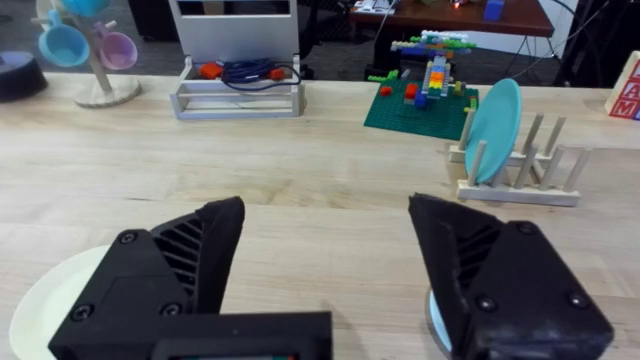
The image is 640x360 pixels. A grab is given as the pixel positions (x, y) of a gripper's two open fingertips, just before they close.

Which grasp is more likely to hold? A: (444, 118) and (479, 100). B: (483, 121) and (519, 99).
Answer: B

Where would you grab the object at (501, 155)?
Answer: [[474, 99], [540, 129]]

